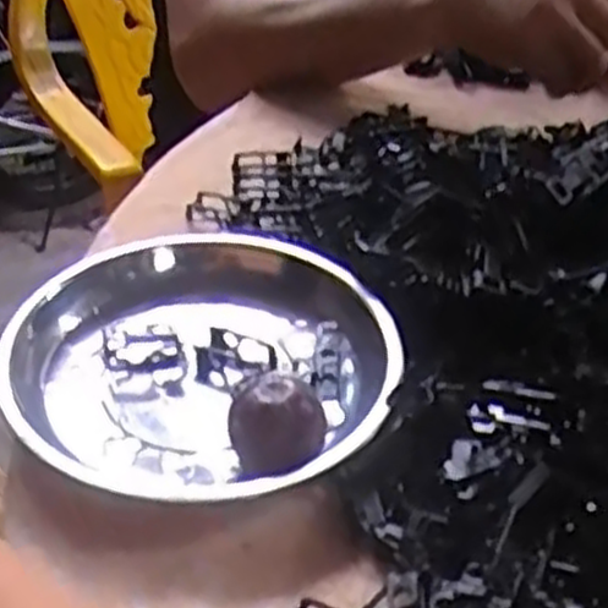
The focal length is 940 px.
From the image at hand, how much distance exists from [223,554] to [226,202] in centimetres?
27.4

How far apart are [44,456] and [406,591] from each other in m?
0.162

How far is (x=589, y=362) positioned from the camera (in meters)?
0.416

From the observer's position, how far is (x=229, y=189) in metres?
0.620

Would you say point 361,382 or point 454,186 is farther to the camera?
point 454,186

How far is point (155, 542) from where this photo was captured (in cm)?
38.3

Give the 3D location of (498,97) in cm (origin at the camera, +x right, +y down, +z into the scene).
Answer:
(15.3, -16.3, 75.6)

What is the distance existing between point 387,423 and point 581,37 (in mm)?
324

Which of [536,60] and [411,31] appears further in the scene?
[411,31]

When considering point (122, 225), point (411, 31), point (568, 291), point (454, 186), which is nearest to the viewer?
point (568, 291)

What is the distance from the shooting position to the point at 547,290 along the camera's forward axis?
45.7 cm

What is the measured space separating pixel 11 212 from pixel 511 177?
5.596 ft

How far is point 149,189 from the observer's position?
60.7 cm

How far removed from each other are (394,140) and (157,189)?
160 millimetres

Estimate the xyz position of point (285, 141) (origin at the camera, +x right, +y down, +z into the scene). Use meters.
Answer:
(-0.013, -0.117, 0.675)

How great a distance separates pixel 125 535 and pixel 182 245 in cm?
18.1

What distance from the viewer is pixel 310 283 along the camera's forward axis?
1.575 ft

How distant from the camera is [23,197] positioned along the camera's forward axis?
2022 millimetres

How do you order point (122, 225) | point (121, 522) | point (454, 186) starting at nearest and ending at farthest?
point (121, 522) < point (454, 186) < point (122, 225)

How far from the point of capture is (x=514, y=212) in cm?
48.0

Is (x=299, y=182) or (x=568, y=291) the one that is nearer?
(x=568, y=291)

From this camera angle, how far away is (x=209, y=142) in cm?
67.6

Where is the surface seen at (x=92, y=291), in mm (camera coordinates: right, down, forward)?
(-112, -6, 491)
